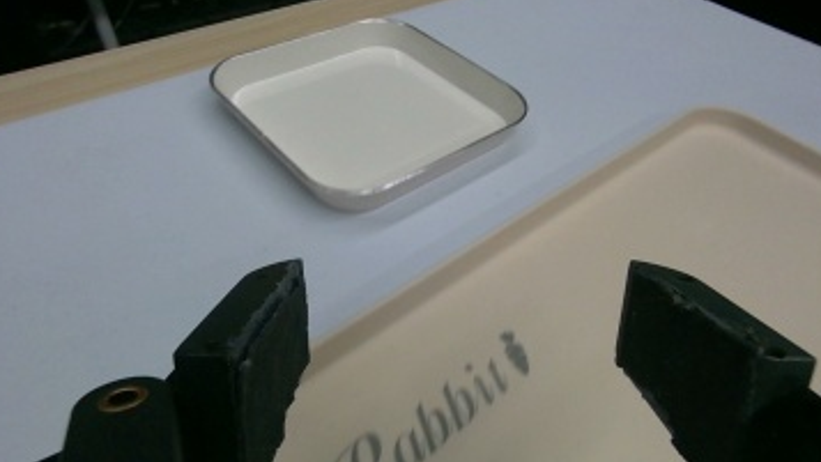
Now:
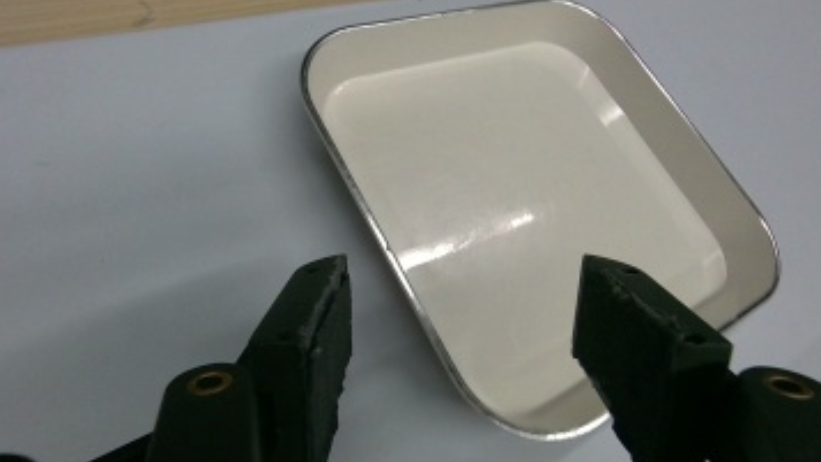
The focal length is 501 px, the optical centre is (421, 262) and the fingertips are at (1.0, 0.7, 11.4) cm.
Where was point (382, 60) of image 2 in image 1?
[264, 73]
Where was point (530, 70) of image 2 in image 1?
[365, 64]
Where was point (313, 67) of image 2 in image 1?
[219, 80]
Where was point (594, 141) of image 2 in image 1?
[418, 89]
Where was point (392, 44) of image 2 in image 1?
[267, 62]
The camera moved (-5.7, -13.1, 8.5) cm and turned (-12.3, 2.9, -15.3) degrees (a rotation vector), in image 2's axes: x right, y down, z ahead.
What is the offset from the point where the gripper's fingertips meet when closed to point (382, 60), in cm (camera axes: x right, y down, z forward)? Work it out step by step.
In image 1: (264, 73)
Lens distortion: small
Corrected for the turn = (264, 73) rotated by (12.3, -2.9, 15.3) degrees = (294, -112)
Parallax in y = -112 - 60 = -172 px
Pixels from centre = -112 - 262 = -374 px
Depth = (focal length * move down - pixels from centre * move ahead) / parallax = (501 * (-13.1) - (-374) * 8.5) / (-172) = (-6563.1 - (-3179)) / (-172) = -3384.1 / (-172) = 19.7 cm
Right of the camera = (x - centre x) * depth / focal length = (382 - 421) * 19.7 / 501 = -1.5 cm
Down from the camera = (y - centre y) * depth / focal length = (60 - 262) * 19.7 / 501 = -7.9 cm
From the fingertips = (right, down, depth) - fingertips = (-1.5, -7.9, 19.7) - (1.0, 0.7, 11.4) = (-2.5, -8.6, 8.3) cm
If I closed now, would that point be between the fingertips? no
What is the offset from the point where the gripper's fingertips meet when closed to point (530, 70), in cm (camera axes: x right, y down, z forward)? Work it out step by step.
In image 1: (365, 64)
Lens distortion: small
Corrected for the turn = (365, 64) rotated by (12.3, -2.9, 15.3) degrees = (408, -87)
Parallax in y = -87 - 70 = -157 px
Pixels from centre = -87 - 262 = -349 px
Depth = (focal length * move down - pixels from centre * move ahead) / parallax = (501 * (-13.1) - (-349) * 8.5) / (-157) = (-6563.1 - (-2966.5)) / (-157) = -3596.6 / (-157) = 22.9 cm
Right of the camera = (x - centre x) * depth / focal length = (530 - 421) * 22.9 / 501 = 5.0 cm
Down from the camera = (y - centre y) * depth / focal length = (70 - 262) * 22.9 / 501 = -8.8 cm
From the fingertips = (right, down, depth) - fingertips = (5.0, -8.8, 22.9) - (1.0, 0.7, 11.4) = (4.0, -9.5, 11.5) cm
If I closed now, would that point be between the fingertips? no
